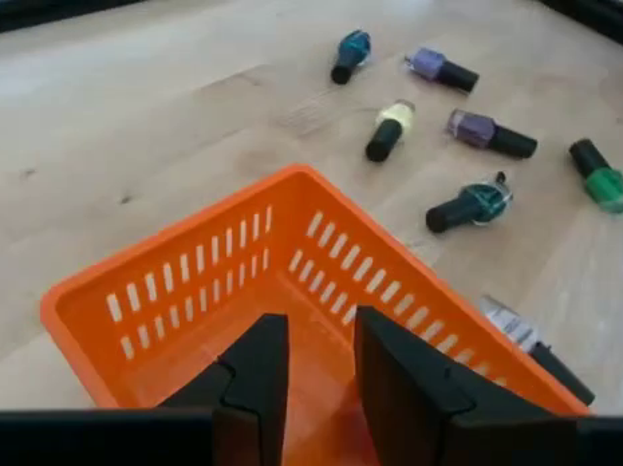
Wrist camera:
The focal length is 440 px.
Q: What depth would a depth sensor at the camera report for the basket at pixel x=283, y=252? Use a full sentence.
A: The camera is separated from the basket at pixel x=283, y=252 by 20.2 cm.
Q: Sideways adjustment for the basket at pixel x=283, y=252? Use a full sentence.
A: I need to move sideways to line up with the basket at pixel x=283, y=252, and the move is 0.9 cm to the left.
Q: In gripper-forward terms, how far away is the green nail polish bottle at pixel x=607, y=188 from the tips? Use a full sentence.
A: Only counting the approach direction, the green nail polish bottle at pixel x=607, y=188 is forward of the fingertip plane by 19.6 cm.
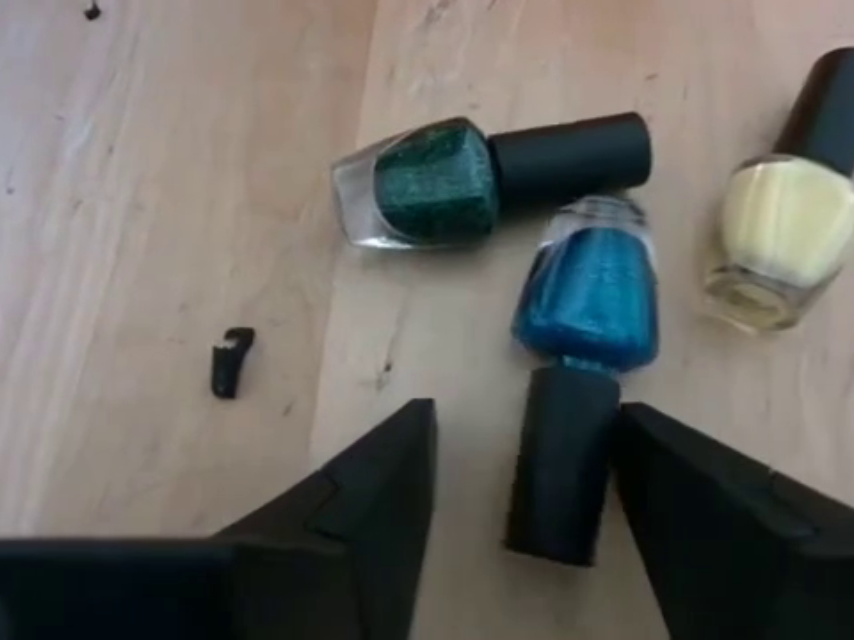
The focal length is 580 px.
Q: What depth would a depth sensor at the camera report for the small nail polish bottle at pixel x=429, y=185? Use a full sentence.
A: The camera is separated from the small nail polish bottle at pixel x=429, y=185 by 10.3 cm.
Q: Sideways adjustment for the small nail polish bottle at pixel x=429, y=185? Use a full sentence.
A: I need to move sideways to line up with the small nail polish bottle at pixel x=429, y=185, and the move is 1.7 cm to the left.
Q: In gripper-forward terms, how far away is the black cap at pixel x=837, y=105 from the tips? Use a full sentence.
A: Only counting the approach direction, the black cap at pixel x=837, y=105 is forward of the fingertip plane by 1.8 cm.
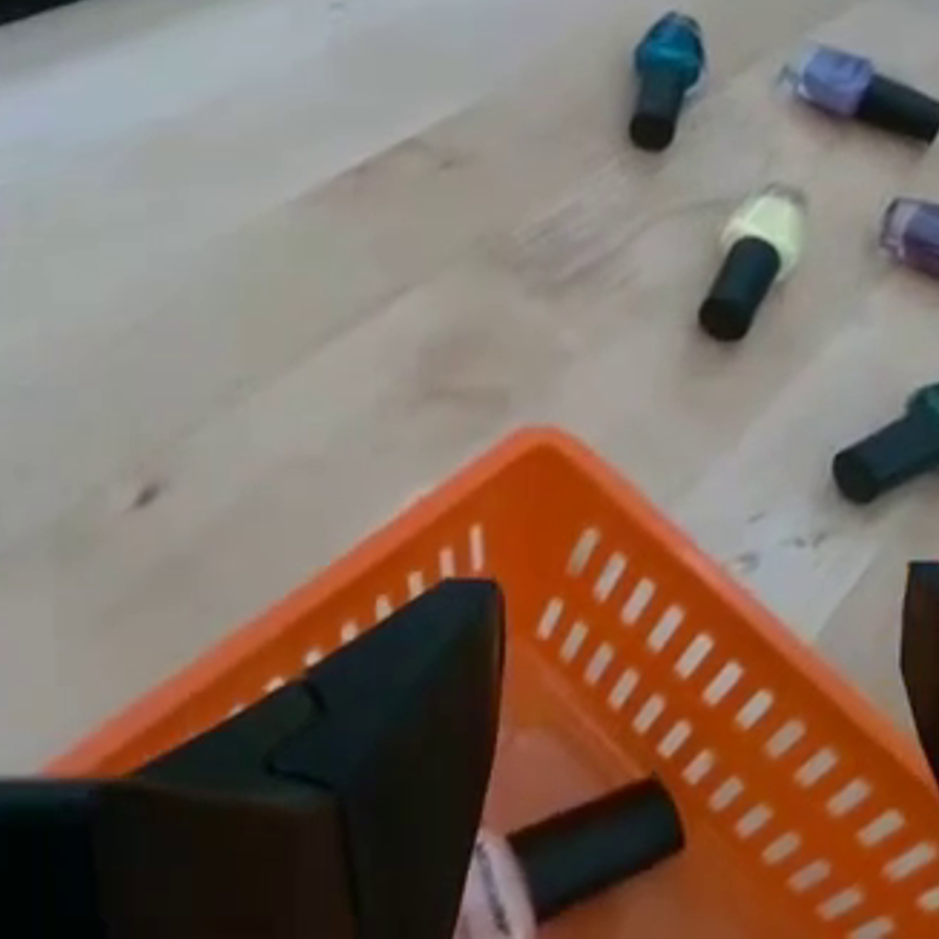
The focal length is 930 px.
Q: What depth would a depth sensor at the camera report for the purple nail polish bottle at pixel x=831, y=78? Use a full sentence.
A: The camera is separated from the purple nail polish bottle at pixel x=831, y=78 by 34.2 cm.
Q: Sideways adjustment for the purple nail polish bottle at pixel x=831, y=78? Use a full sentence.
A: I need to move sideways to line up with the purple nail polish bottle at pixel x=831, y=78, and the move is 6.9 cm to the right.
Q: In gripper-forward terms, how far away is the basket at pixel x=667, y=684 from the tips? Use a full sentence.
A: Only counting the approach direction, the basket at pixel x=667, y=684 is forward of the fingertip plane by 5.4 cm.
